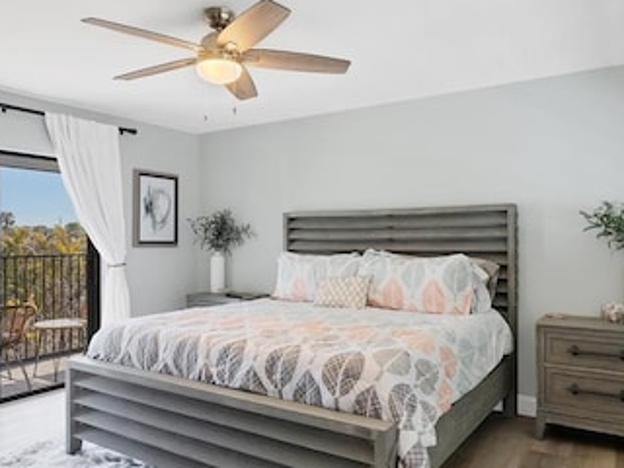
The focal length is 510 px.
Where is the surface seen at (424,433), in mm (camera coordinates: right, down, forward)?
(457, 824, 2103)

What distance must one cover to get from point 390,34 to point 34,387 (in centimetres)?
412

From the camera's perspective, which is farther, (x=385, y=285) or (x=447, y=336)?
(x=385, y=285)

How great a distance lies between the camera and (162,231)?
5.29 meters

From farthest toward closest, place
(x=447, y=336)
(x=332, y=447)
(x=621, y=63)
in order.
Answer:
(x=621, y=63) > (x=447, y=336) > (x=332, y=447)

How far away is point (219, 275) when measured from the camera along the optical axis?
5.30m

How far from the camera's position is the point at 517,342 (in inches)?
152

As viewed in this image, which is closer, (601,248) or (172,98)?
(601,248)

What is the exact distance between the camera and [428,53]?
132 inches

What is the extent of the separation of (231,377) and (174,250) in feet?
10.5

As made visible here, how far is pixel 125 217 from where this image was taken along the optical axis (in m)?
4.90

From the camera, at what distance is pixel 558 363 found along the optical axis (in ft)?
10.7

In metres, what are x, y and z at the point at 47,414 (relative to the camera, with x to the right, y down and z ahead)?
(-2.02, 1.38, 3.82)

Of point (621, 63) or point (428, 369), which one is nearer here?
point (428, 369)

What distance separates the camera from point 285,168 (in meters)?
5.16

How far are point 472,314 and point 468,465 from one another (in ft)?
3.13

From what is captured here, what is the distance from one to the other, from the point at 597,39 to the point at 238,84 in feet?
7.11

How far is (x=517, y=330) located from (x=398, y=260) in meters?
1.02

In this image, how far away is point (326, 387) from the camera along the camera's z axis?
7.21 feet

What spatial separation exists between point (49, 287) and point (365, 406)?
391 cm

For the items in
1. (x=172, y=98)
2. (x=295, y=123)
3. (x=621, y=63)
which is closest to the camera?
(x=621, y=63)

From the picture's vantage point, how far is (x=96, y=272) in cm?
481

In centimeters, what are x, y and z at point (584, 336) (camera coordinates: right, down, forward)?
(167, 63, 319)
